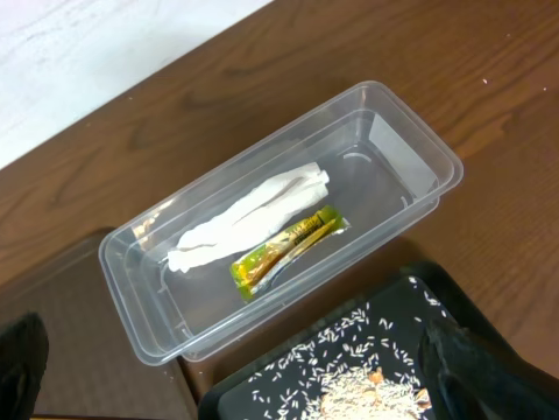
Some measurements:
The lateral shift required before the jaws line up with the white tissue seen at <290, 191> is sixty-six millimetres right.
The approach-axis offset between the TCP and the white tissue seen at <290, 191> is three hundred twelve millimetres.
